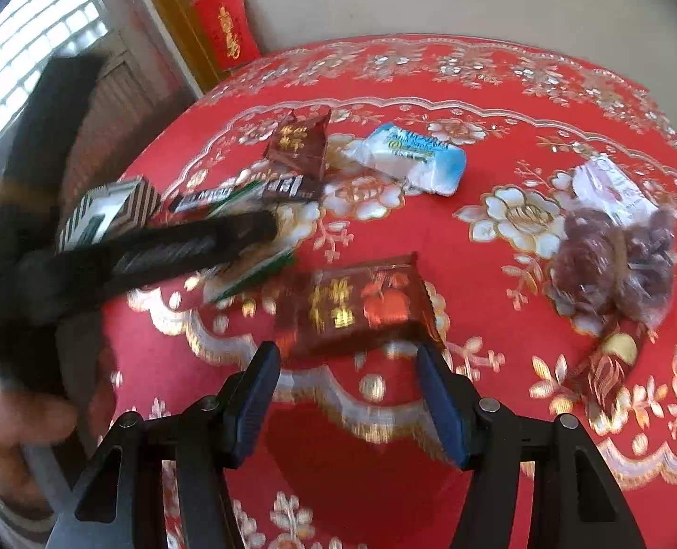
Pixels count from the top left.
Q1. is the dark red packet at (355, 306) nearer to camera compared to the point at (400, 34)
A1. yes

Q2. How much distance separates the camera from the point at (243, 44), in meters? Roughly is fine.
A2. 0.51 m

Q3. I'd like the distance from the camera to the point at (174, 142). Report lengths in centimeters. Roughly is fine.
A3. 36 cm

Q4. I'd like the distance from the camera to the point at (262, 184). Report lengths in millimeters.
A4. 207 mm

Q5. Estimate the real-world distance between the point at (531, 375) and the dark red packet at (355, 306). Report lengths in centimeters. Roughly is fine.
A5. 9 cm

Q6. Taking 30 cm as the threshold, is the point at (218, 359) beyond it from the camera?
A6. no

